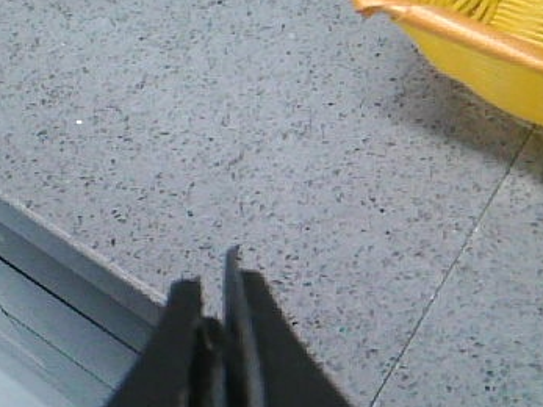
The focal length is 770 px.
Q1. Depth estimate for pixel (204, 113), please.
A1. ~361mm

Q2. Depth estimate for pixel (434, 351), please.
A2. ~302mm

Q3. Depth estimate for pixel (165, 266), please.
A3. ~321mm

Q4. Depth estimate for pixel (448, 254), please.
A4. ~322mm

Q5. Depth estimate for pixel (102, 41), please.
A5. ~386mm

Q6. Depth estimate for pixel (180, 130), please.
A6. ~356mm

